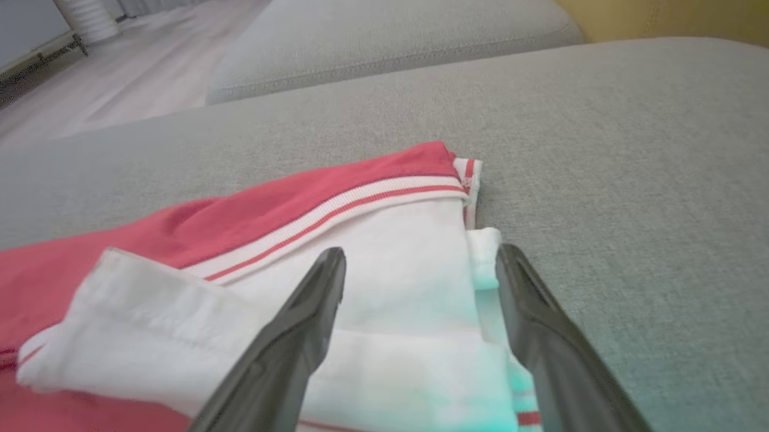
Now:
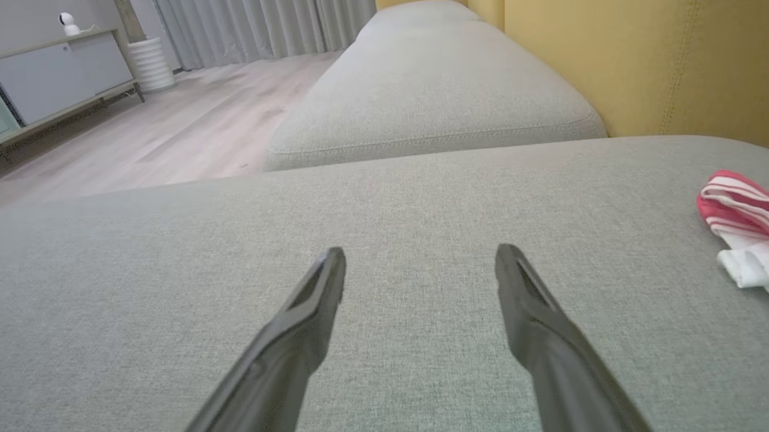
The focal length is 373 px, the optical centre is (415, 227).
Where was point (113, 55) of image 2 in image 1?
[44, 4]
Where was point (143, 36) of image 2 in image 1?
out of view
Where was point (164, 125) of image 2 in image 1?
[110, 79]
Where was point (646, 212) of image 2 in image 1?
[633, 113]
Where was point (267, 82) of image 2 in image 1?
[220, 23]
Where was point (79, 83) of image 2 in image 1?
[11, 39]
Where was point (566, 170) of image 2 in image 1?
[540, 75]
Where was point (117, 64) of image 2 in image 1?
[50, 14]
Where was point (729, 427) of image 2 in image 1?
[740, 350]
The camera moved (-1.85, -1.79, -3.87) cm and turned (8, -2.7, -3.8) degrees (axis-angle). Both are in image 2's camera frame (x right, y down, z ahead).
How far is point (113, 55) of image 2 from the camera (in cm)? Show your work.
Match in image 1: (44, 4)
Lens distortion: too large to triangulate
Depth ≈ 235.8 cm
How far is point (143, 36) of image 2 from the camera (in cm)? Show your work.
Match in image 1: out of view, so can't triangulate
Depth ≈ 280.9 cm
